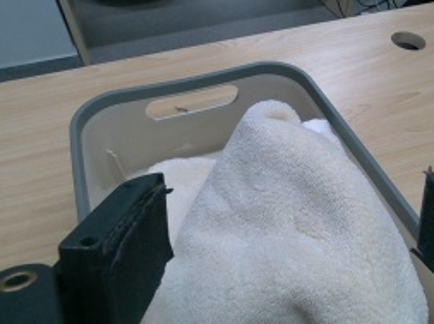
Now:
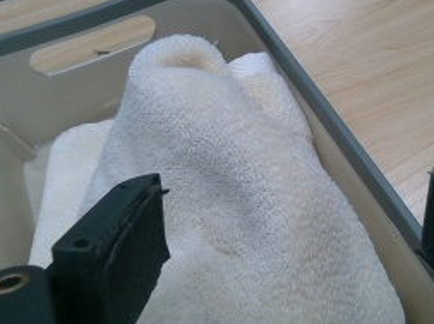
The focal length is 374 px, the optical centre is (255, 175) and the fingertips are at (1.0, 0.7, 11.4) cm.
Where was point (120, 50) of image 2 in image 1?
[203, 109]
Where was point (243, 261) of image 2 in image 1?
[328, 241]
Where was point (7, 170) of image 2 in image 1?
[107, 186]
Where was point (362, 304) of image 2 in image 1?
[403, 283]
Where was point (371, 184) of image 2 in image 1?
[404, 216]
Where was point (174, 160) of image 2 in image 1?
[278, 177]
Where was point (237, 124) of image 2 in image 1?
[326, 156]
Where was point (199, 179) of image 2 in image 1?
[295, 190]
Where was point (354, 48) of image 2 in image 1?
[381, 127]
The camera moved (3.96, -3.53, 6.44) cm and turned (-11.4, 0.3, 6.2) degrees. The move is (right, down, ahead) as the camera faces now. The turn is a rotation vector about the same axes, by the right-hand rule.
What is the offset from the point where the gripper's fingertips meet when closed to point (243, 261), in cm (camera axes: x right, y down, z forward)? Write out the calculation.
Same point in image 1: (328, 241)
Lens distortion: small
Corrected for the turn = (328, 241) rotated by (11.4, -0.3, -6.2) degrees = (328, 158)
Parallax in y = 158 − 261 = -103 px
Pixels from centre = 158 − 175 = -17 px
Depth = (focal length × move down − pixels from centre × move ahead) / parallax = (374 × (-3.53) − (-17) × 6.44) / (-103) = (-1320.22 − (-109.48)) / (-103) = -1210.74 / (-103) = 11.8 cm
Right of the camera = (x − centre x) × depth / focal length = (243 − 255) × 11.8 / 374 = -0.4 cm
Down from the camera = (y − centre y) × depth / focal length = (261 − 175) × 11.8 / 374 = 2.7 cm
From the fingertips = (right, down, depth) − fingertips = (-0.4, 2.7, 11.8) − (1.0, 0.7, 11.4) = (-1.4, 2.0, 0.4) cm
Between the fingers? no
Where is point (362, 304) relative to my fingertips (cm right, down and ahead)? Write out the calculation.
Same point in image 1: (403, 283)
Lens distortion: small
Corrected for the turn = (403, 283) rotated by (11.4, -0.3, -6.2) degrees = (403, 190)
Parallax in y = 190 − 304 = -114 px
Pixels from centre = 190 − 175 = 15 px
Depth = (focal length × move down − pixels from centre × move ahead) / parallax = (374 × (-3.53) − 15 × 6.44) / (-114) = (-1320.22 − 96.6) / (-114) = -1416.82 / (-114) = 12.4 cm
Right of the camera = (x − centre x) × depth / focal length = (362 − 255) × 12.4 / 374 = 3.5 cm
Down from the camera = (y − centre y) × depth / focal length = (304 − 175) × 12.4 / 374 = 4.3 cm
From the fingertips = (right, down, depth) − fingertips = (3.5, 4.3, 12.4) − (1.0, 0.7, 11.4) = (2.5, 3.6, 1.0) cm
Between the fingers? no
